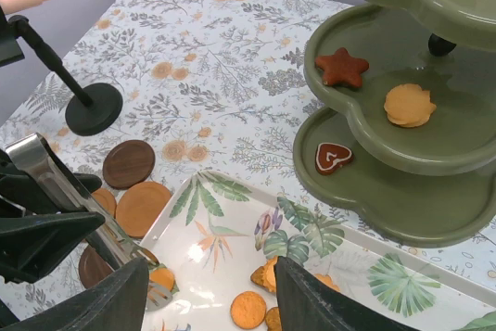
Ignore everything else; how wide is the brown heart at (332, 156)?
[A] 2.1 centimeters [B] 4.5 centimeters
B
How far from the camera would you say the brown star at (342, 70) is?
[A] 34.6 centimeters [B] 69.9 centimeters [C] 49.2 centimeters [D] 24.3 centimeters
A
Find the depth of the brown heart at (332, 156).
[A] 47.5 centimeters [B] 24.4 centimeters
A
